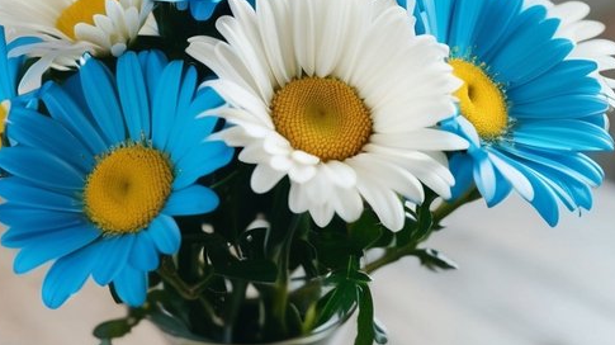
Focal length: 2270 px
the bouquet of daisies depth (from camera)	75 cm
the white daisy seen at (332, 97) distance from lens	77 cm
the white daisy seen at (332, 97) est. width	10 cm
